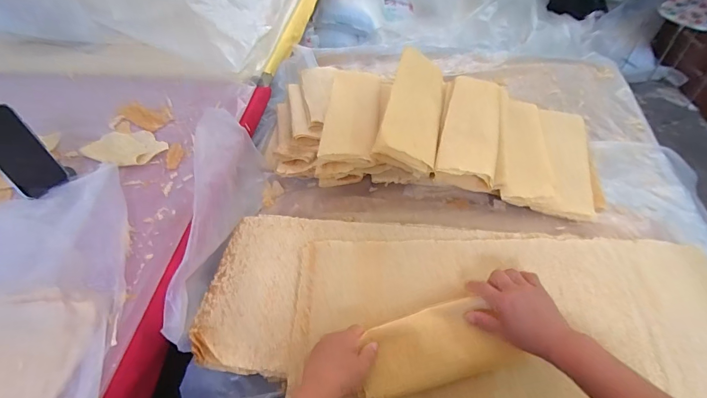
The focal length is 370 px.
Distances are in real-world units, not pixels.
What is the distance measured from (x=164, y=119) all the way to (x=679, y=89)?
2012 mm

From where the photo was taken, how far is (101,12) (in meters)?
0.93

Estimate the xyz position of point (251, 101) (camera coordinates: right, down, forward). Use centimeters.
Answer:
(-23.3, -22.2, 84.1)

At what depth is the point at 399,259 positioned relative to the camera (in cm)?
61.7

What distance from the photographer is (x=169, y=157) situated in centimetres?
73.1

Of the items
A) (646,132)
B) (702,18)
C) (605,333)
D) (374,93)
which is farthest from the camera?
(702,18)

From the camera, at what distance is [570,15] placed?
1.74 meters

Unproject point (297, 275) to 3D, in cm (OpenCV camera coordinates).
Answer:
(-9.4, 12.9, 61.7)

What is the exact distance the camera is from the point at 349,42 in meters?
1.90

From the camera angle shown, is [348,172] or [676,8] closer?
[348,172]

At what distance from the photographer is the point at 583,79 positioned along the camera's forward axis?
101.1cm

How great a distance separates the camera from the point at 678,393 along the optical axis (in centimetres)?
50.0

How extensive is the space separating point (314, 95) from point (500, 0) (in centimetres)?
131.4

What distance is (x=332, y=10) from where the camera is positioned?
180.1 centimetres

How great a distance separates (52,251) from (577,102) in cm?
116.0

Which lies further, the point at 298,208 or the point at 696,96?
the point at 696,96

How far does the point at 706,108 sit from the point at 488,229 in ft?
5.01

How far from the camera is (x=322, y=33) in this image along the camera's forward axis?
1.84m

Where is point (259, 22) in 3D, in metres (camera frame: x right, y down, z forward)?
(-0.272, -0.509, 1.063)

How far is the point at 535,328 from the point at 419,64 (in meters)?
0.53

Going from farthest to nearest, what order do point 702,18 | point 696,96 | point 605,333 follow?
point 696,96 → point 702,18 → point 605,333

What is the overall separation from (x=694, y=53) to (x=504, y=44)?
748 mm

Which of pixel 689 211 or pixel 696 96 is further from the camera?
pixel 696 96
